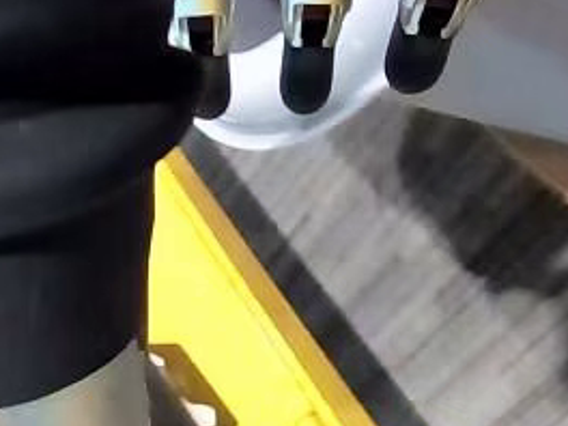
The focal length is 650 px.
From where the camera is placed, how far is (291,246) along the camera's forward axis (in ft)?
2.785

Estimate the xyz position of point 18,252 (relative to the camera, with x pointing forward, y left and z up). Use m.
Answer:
(0.058, 0.024, -0.004)

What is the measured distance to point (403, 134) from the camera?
77.2cm

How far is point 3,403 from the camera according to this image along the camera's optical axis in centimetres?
6.4

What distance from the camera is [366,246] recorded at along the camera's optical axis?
2.557ft

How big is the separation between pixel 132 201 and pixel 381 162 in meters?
0.731

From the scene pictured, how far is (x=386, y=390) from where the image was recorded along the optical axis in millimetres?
738

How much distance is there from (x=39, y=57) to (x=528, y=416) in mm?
676

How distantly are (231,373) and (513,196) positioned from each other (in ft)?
1.094

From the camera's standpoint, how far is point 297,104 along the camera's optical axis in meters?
0.190

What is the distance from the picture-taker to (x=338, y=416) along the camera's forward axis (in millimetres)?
545

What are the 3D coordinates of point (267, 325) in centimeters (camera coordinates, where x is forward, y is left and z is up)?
(58.6, 1.4, -10.2)

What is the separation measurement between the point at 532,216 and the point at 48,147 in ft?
2.193

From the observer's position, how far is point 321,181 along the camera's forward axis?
0.835 metres

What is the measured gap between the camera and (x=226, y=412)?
550 mm

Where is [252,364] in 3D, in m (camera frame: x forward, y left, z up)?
(0.565, 0.026, -0.133)
